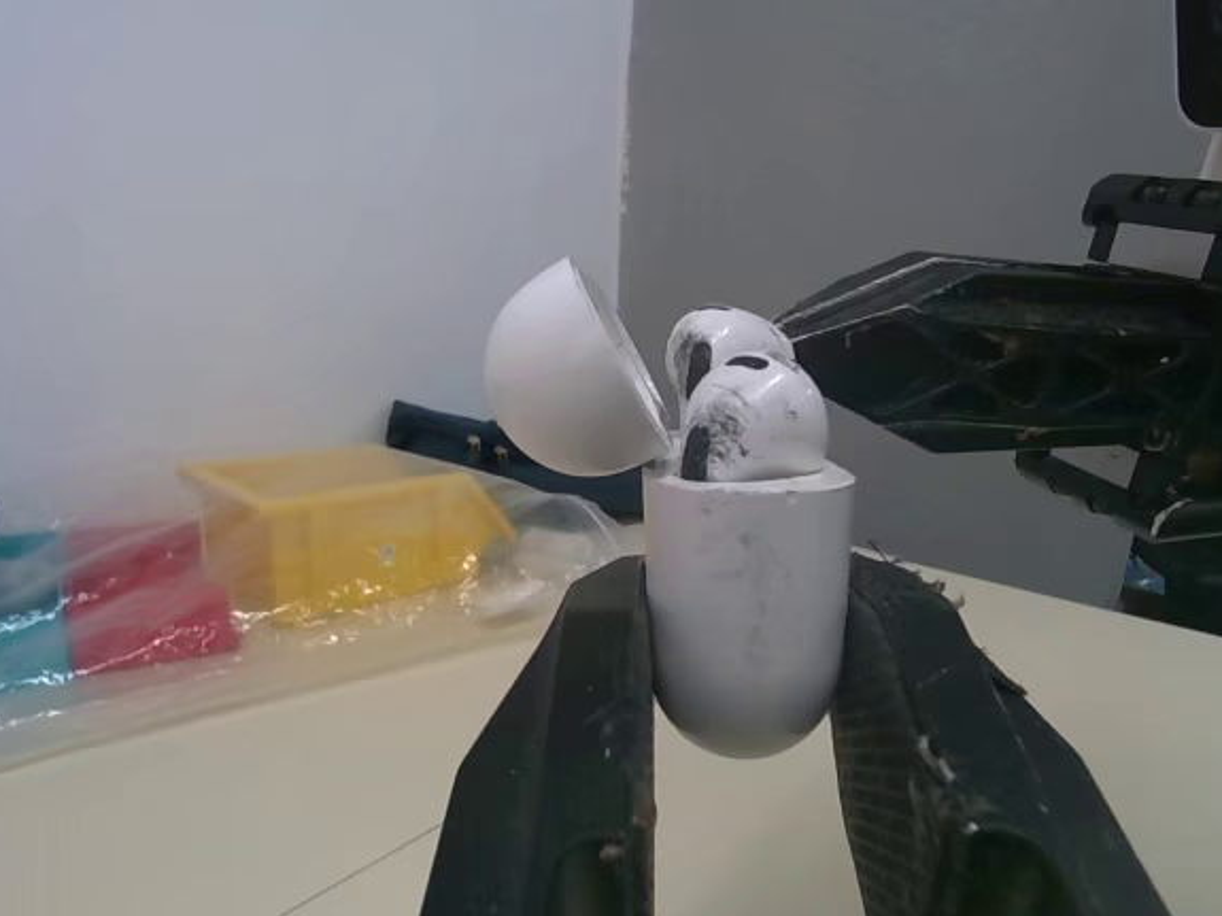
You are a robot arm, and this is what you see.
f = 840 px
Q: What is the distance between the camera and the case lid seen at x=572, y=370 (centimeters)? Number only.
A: 8.3
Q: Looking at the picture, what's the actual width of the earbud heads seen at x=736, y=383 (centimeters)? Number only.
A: 1.4
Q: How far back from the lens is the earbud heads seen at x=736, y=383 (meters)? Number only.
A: 0.079
